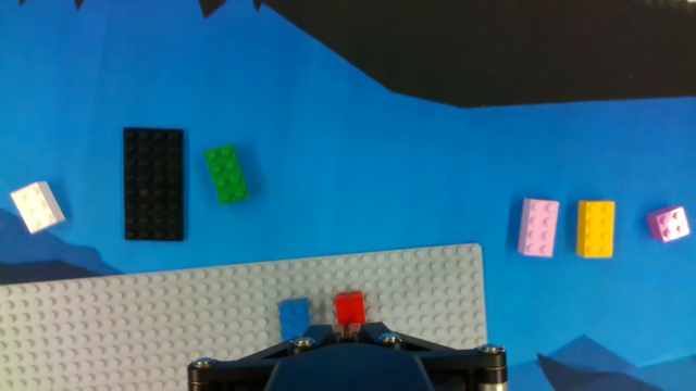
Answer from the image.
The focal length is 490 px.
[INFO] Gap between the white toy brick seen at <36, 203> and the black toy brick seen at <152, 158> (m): 0.035 m
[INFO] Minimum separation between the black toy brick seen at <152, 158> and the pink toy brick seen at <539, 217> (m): 0.192 m
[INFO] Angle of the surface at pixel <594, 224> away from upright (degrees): 85 degrees
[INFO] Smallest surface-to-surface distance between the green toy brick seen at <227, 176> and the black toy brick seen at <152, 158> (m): 0.015 m
